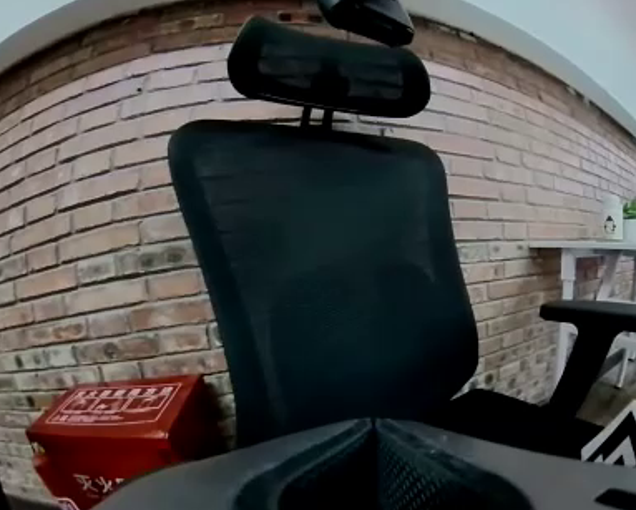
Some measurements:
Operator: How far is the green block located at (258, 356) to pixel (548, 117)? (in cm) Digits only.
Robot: green block not found
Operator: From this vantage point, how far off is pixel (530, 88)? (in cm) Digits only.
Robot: 67.1
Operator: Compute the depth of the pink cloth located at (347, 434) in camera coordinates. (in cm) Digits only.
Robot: not in view
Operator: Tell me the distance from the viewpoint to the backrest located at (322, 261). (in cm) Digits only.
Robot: 42.1
